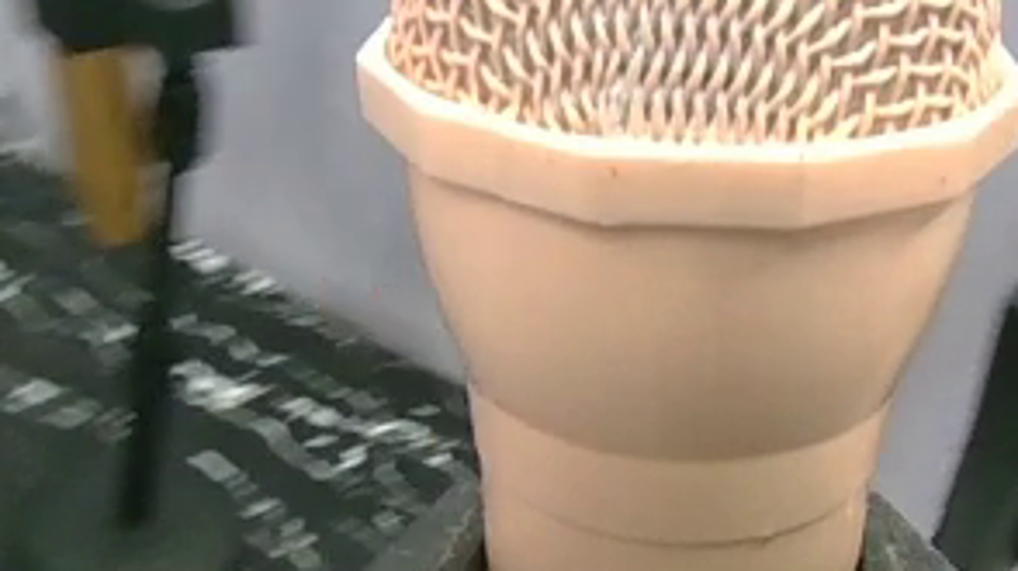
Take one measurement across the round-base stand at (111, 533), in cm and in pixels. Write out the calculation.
True size ≈ 10.0 cm
Edges: (29, 513), (234, 564)
Apparent size = √((234 − 29)² + (564 − 513)²) = 211 px
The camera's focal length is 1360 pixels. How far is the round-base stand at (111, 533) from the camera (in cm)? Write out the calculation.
Distance = focal length × true size ÷ apparent size = 1360 × 10.0 ÷ 211 = 64.5 cm
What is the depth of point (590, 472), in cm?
10.5
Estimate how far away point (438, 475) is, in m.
0.776
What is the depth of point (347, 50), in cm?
77.7
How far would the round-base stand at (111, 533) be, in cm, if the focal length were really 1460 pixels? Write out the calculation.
Distance = focal length × true size ÷ apparent size = 1460 × 10.0 ÷ 211 = 69.2 cm
